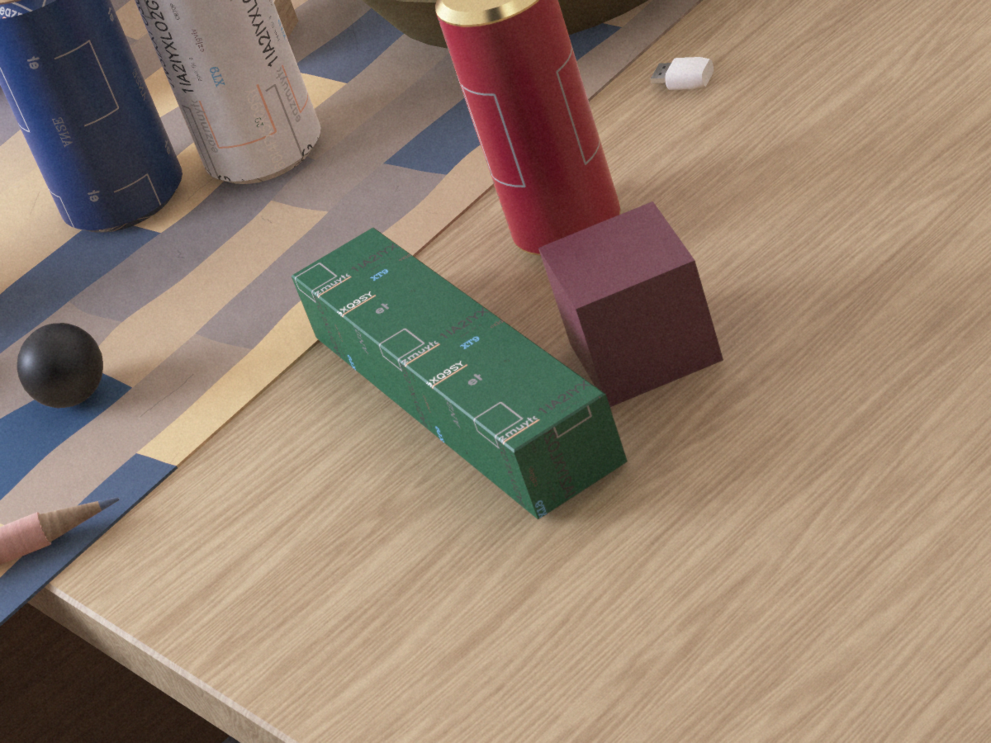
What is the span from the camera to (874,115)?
1177mm

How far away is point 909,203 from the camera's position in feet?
3.648

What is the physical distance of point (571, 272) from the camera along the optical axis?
1.047m

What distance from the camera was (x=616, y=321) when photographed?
103.4 centimetres

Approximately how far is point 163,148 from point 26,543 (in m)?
0.281

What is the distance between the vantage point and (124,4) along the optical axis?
1500 millimetres

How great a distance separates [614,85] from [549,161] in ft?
0.519

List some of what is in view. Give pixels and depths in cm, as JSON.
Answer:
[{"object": "box", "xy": [462, 372], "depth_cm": 103.7}, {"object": "ball", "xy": [59, 365], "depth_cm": 114.3}]

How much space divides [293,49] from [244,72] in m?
0.153

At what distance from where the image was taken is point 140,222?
1.287m

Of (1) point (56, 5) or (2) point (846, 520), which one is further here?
(1) point (56, 5)

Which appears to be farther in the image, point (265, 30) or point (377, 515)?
point (265, 30)

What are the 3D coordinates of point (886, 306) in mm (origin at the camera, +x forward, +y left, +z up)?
(1057, -166, 28)

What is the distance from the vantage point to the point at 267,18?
1.245 m

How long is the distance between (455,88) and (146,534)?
0.343 meters

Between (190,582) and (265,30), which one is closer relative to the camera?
(190,582)

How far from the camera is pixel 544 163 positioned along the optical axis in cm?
112.1

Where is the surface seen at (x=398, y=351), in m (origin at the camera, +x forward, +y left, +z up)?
(1.062, 0.041, 0.009)
